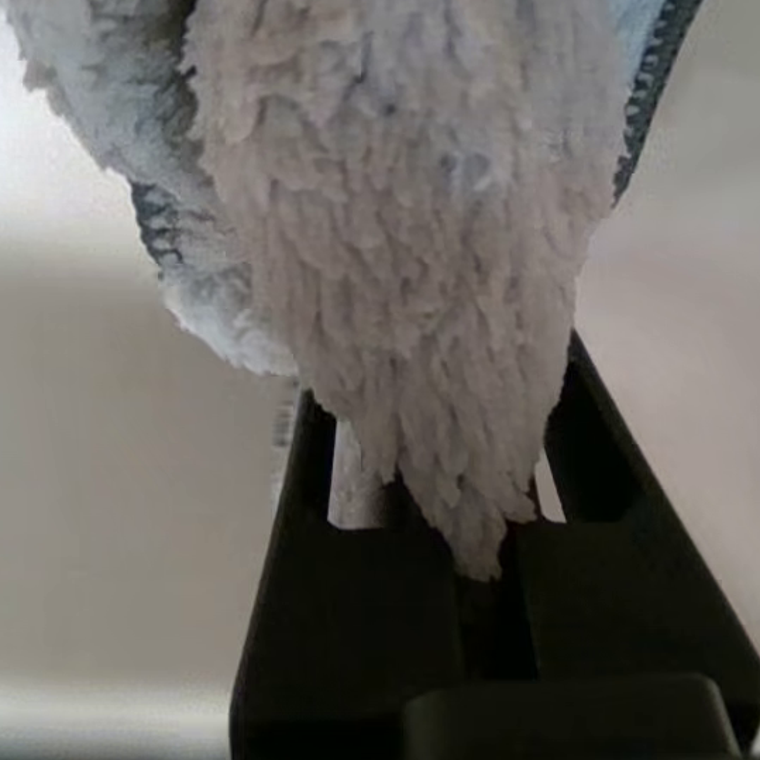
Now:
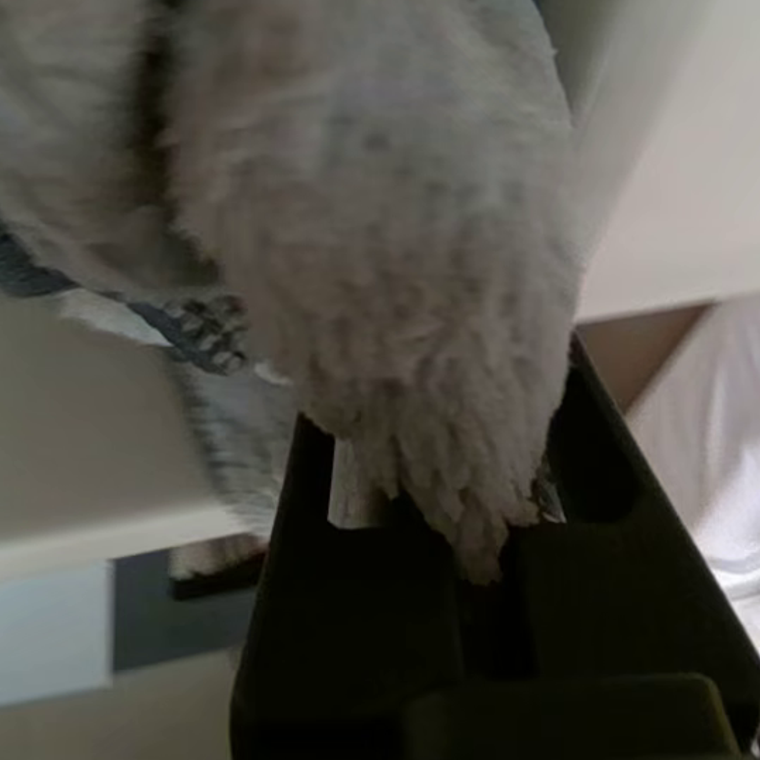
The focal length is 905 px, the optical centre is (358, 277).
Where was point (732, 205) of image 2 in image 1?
out of view
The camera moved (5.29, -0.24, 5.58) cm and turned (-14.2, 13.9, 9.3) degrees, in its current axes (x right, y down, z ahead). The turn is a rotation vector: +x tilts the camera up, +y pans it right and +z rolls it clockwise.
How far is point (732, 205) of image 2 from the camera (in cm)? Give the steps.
Match in image 1: out of view, so can't triangulate
Depth by eye ~ 22.5 cm
